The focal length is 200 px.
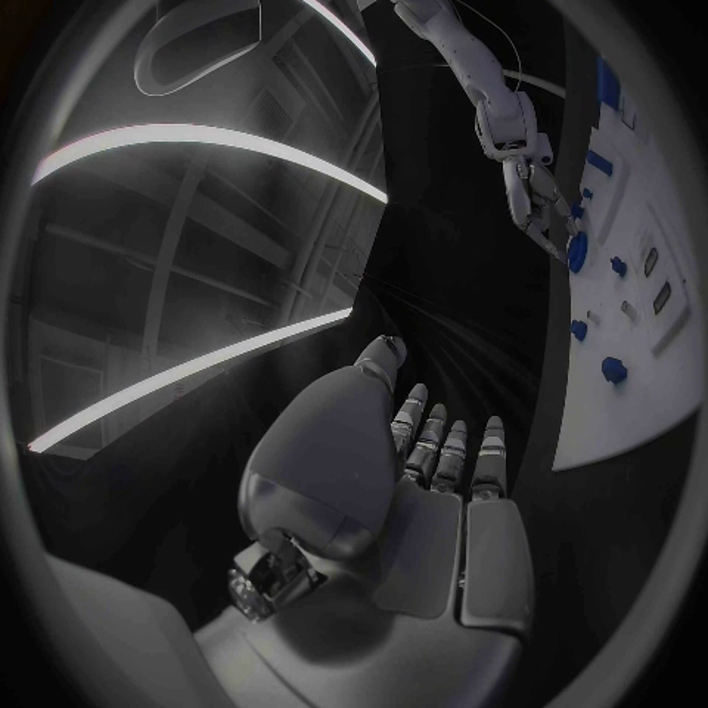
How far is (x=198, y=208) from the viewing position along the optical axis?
1.34 m

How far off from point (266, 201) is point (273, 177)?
0.807ft

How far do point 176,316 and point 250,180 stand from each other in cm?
140.6

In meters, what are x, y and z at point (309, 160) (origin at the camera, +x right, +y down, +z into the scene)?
(-0.405, -1.298, 1.359)

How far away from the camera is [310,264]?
2.77m

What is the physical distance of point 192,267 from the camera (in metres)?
1.55

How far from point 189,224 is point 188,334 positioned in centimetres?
94.4

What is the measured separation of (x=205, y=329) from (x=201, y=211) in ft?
3.42

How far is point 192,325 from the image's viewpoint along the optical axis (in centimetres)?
178.2

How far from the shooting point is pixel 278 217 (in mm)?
2176

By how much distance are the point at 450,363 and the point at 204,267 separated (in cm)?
227.8

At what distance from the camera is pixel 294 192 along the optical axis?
2.19 meters

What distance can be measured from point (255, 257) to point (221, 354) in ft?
3.86

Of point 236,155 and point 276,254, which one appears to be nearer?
point 236,155

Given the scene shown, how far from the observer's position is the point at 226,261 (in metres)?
1.82

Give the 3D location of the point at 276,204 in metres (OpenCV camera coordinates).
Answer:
(-0.987, -1.468, 2.090)

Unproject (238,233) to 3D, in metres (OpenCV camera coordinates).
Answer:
(-1.261, -1.027, 1.776)

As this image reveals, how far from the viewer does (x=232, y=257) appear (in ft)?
6.08

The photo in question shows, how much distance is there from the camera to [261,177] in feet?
5.92
